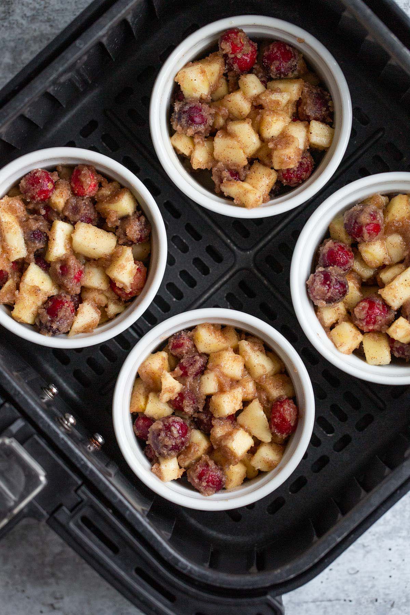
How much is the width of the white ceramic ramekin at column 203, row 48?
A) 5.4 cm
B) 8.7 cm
B) 8.7 cm
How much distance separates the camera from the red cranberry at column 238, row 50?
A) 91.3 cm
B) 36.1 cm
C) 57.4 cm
B) 36.1 cm
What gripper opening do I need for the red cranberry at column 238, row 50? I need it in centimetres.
1.5 cm
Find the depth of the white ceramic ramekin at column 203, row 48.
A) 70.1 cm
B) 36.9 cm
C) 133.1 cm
B) 36.9 cm
